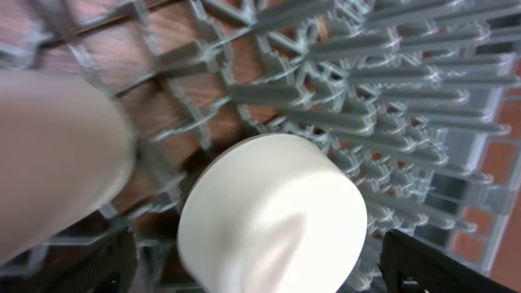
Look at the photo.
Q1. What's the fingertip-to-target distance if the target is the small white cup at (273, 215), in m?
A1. 0.043

